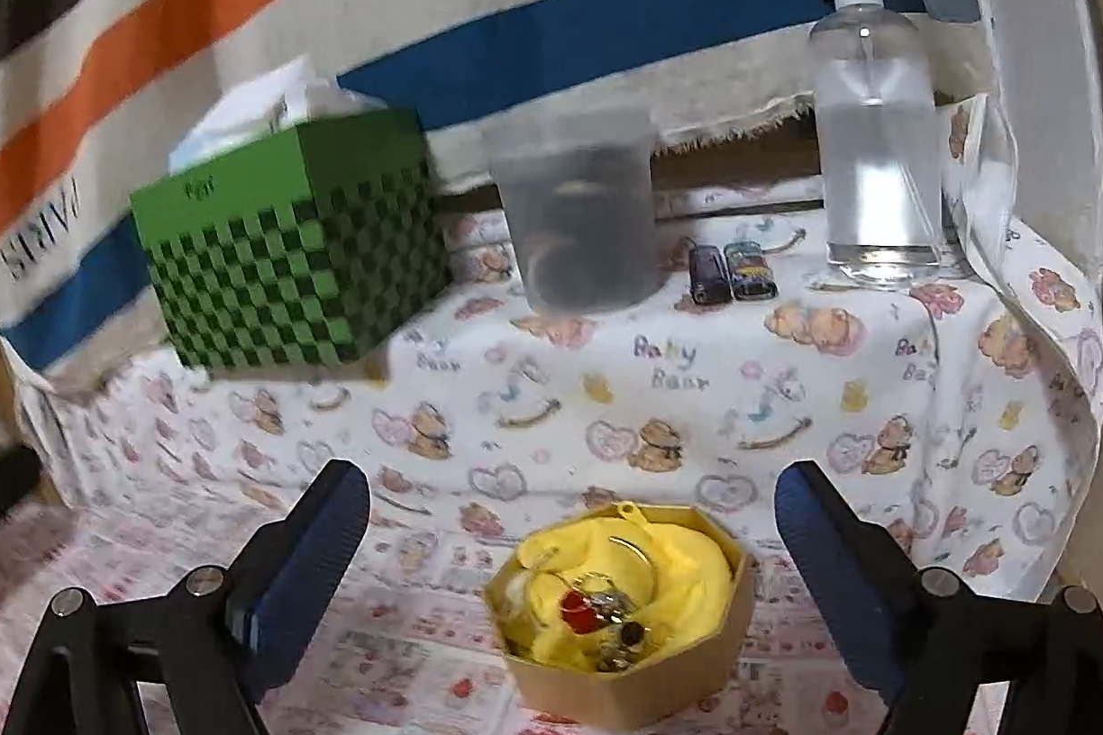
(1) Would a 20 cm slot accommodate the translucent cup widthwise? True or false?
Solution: True.
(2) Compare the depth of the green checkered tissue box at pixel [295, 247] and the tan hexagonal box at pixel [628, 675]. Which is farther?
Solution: green checkered tissue box
